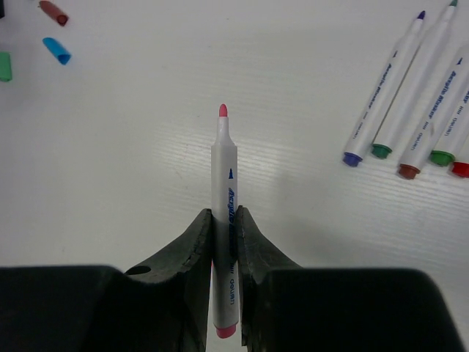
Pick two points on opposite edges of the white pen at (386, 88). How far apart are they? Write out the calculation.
Real size ≈ 1.5 cm
Opposite edges: (376, 83), (396, 93)
Size in pixels = √((396 − 376)² + (93 − 83)²) = 22 px
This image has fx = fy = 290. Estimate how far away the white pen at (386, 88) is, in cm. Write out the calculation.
Depth = focal length × real size / size in pixels = 290 × 1.5 / 22 = 19.8 cm
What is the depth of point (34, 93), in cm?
30.1
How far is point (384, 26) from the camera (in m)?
0.202
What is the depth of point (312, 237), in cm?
20.7
